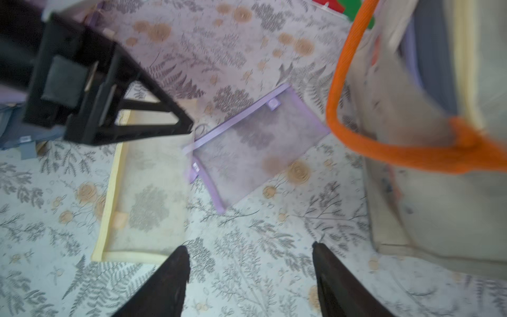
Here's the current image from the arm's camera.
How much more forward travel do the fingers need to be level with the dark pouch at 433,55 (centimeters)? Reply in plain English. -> The gripper's remaining advance to be level with the dark pouch at 433,55 is 13.3 cm.
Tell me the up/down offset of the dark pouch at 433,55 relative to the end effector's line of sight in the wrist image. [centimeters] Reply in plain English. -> In the end effector frame, the vertical misalignment between the approach axis and the dark pouch at 433,55 is 9.2 cm up.
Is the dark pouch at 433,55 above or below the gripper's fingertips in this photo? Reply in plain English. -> The dark pouch at 433,55 appears above the gripper's fingertips in the photo.
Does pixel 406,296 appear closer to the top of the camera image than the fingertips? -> Nope.
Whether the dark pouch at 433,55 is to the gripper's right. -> yep
